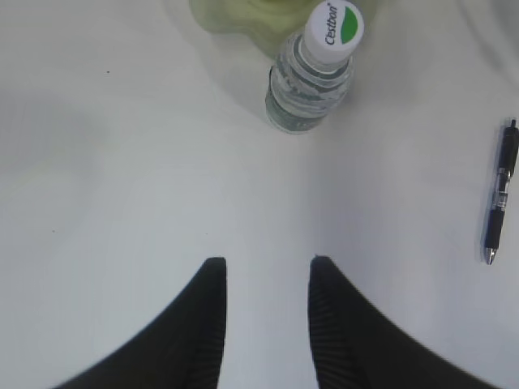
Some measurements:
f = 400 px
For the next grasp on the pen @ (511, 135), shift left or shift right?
right
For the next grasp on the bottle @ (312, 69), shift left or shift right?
right
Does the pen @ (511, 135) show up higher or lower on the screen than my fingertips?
higher
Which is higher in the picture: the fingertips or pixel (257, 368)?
the fingertips
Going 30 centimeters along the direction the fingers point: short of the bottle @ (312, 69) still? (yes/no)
no
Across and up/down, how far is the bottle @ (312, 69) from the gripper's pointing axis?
right by 3.0 centimeters and up by 5.1 centimeters
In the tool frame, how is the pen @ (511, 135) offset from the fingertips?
right by 24.6 centimeters, down by 2.6 centimeters and forward by 29.3 centimeters
